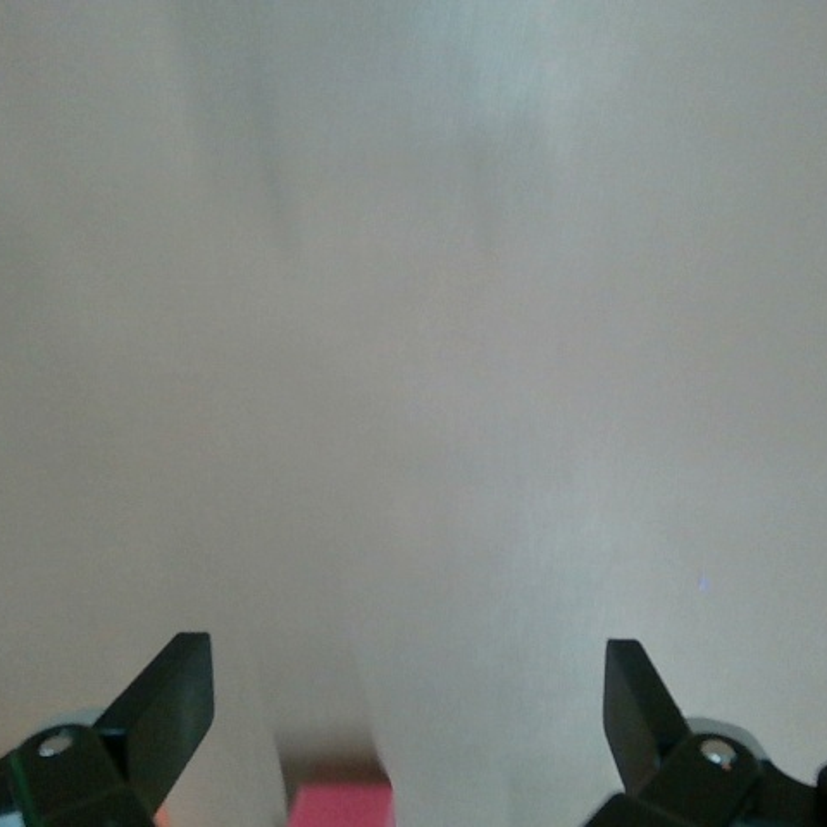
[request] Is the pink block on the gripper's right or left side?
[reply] Left
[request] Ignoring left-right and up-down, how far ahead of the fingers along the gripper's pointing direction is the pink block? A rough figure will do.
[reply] 23 cm
